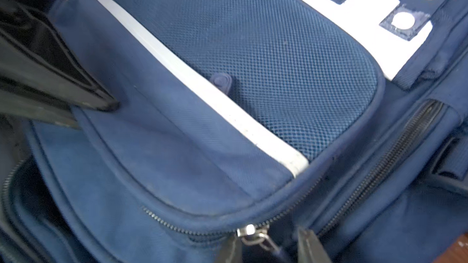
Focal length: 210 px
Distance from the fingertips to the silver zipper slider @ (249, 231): 0.2 in.
